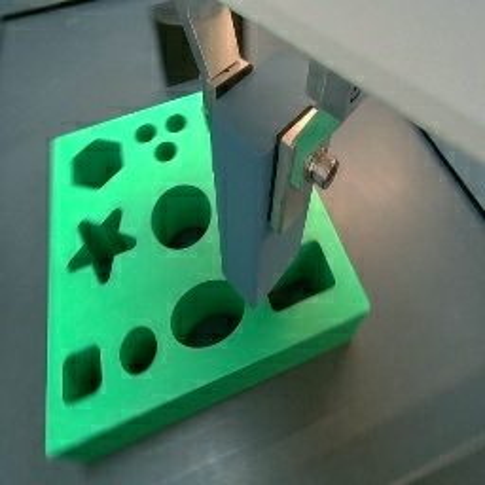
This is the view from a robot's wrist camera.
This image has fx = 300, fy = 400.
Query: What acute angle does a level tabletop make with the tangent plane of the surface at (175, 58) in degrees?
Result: 89
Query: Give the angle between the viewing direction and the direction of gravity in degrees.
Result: 33
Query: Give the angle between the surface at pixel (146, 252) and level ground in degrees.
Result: 1
